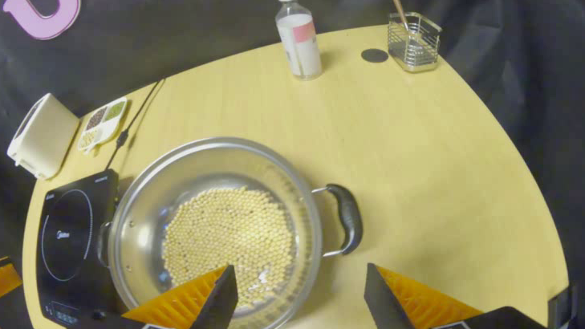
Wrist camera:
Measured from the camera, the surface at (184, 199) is 34.4 cm away.
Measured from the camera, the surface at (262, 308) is 24.6 cm away.
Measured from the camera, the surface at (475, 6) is 42.3 cm away.
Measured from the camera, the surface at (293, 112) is 40.9 cm away.
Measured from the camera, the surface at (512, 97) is 55.6 cm away.
